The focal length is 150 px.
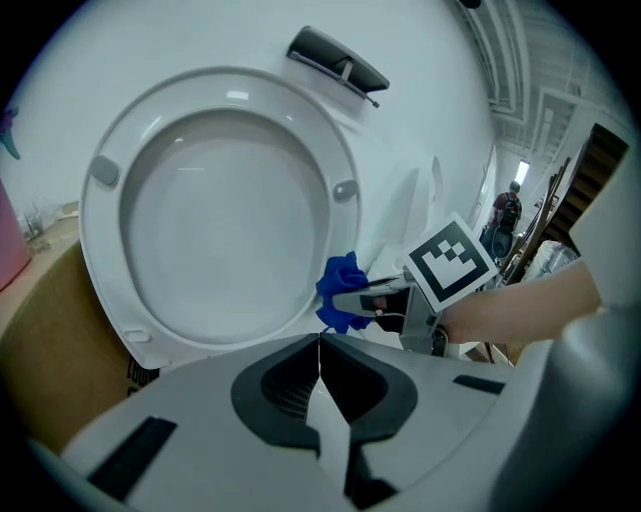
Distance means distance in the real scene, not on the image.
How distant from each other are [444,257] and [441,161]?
113.2 centimetres

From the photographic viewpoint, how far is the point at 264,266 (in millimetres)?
192

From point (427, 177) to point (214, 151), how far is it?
2.372 ft

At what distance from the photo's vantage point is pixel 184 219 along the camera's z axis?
0.405ft

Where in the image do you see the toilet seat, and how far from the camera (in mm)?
(216, 206), 137 mm

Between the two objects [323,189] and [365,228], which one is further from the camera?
[365,228]

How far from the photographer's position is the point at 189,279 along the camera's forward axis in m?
0.147

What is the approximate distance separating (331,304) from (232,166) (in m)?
0.213

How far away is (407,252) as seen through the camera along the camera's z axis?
0.124 m

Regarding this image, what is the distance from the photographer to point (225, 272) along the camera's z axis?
169 mm

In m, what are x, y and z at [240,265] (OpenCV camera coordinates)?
(-0.098, 0.010, 0.176)

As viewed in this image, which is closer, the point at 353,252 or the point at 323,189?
the point at 323,189

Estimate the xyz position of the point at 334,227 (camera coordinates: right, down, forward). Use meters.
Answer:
(0.020, -0.042, 0.210)

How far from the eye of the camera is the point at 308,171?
0.540 ft

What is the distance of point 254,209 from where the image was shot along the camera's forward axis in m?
0.158

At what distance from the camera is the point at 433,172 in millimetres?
649

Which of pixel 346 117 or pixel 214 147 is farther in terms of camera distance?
pixel 346 117

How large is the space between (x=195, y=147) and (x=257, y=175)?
0.070 meters
